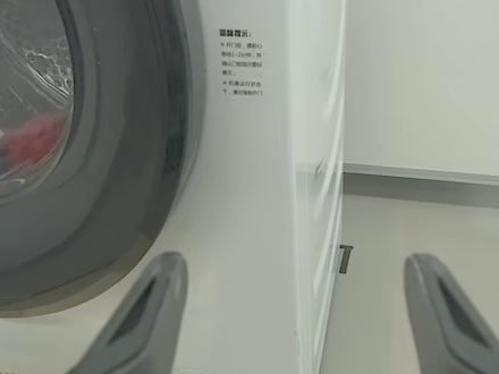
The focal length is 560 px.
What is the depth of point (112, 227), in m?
0.408
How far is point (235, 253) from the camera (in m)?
0.457
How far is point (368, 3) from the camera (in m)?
0.876
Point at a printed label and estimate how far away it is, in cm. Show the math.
Location: (240, 48)
Edges: (241, 28), (241, 98)
Size in the image = 98 − 28 = 70 px
Real size ≈ 4.5 cm
Distance from the camera = focal length × real size / size in the image = 560 × 4.5 / 70 = 36.0 cm
